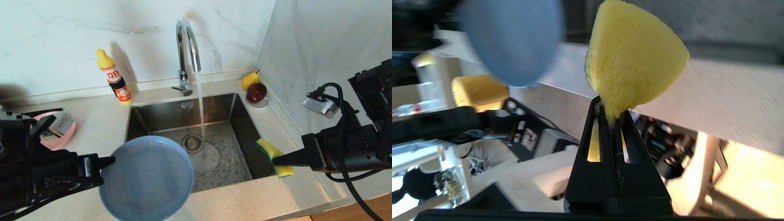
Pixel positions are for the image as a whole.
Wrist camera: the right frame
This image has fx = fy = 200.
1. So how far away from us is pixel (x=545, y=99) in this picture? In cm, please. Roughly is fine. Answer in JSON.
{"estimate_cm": 186}
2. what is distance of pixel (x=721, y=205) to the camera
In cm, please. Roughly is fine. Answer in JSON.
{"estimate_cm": 111}
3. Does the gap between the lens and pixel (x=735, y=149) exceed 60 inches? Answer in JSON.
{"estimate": false}
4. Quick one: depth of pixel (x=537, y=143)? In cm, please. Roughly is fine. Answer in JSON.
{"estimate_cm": 56}
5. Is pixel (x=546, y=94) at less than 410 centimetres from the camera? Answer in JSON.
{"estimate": true}
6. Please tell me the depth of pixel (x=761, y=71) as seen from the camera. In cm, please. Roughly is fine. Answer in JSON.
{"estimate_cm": 23}
